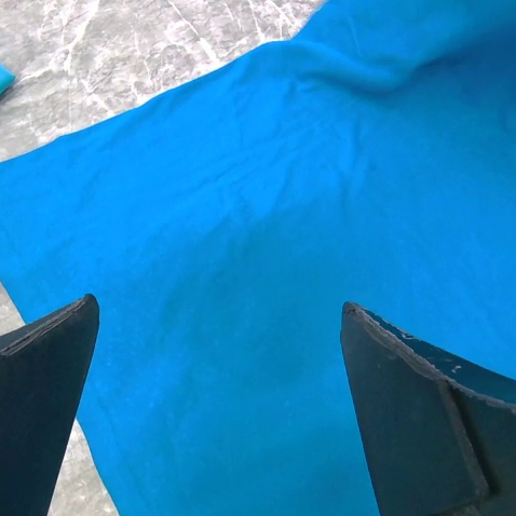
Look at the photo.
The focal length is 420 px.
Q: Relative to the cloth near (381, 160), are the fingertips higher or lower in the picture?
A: Lower
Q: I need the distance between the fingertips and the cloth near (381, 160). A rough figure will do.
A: About 312 millimetres
